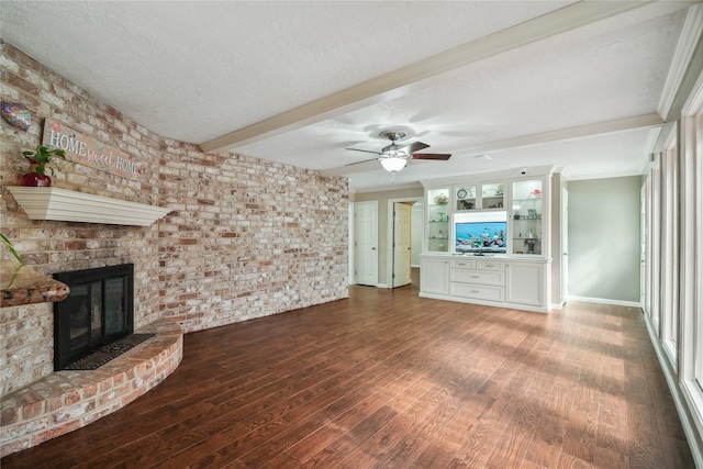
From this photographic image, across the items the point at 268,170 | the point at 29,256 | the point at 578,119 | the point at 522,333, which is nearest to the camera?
the point at 29,256

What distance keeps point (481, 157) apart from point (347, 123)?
2.30m

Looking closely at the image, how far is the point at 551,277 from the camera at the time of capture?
5.47 meters

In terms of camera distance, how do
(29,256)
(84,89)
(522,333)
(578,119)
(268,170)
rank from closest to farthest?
(29,256) < (84,89) < (578,119) < (522,333) < (268,170)

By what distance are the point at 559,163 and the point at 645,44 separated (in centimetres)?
340

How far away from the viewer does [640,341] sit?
12.5 feet

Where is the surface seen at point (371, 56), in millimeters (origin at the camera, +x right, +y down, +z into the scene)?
(134, -1170, 2084)

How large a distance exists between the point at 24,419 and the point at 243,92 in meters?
2.57

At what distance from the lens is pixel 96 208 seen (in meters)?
2.39

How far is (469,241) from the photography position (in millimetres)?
6113

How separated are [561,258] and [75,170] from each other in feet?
21.4

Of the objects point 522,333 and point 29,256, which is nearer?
point 29,256

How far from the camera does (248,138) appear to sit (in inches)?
138

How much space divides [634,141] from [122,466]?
5.55 metres

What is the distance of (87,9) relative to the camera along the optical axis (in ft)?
5.45

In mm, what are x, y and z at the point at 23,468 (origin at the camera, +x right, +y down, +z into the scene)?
(-1740, 1242, 1683)

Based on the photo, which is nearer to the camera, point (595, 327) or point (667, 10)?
point (667, 10)

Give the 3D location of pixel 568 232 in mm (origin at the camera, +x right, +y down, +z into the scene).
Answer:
(4180, -42, 6109)

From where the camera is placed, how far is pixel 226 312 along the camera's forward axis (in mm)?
4453

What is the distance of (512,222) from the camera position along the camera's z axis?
5.61 m

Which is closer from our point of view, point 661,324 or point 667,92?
point 667,92

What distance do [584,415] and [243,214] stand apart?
432cm

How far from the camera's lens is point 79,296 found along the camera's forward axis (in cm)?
254
